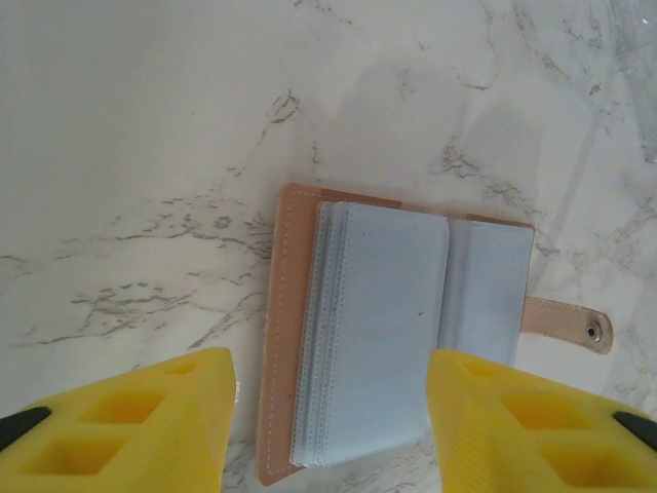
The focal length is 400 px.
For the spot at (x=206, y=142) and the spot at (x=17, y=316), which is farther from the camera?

The spot at (x=206, y=142)

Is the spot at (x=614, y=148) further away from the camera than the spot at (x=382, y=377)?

Yes

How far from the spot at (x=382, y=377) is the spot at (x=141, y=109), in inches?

4.8 in

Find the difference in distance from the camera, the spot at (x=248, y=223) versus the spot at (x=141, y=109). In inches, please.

0.9 in

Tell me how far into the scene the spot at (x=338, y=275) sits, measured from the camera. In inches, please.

5.4 in

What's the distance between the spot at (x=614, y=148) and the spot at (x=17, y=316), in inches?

13.5 in

